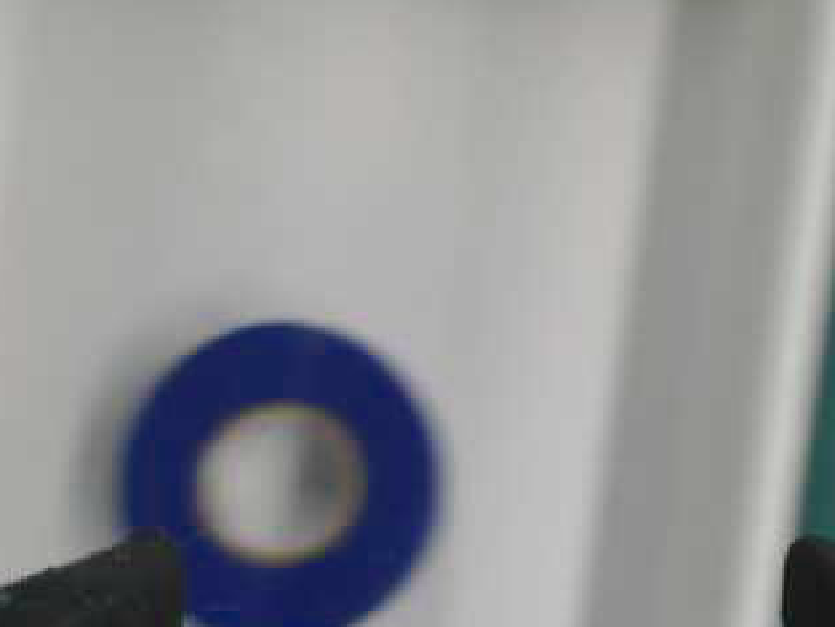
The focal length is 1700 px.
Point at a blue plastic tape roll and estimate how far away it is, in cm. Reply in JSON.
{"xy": [262, 604], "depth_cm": 39.1}
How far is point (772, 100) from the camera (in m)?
0.39
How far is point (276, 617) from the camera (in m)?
0.39
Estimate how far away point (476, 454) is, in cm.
41.2
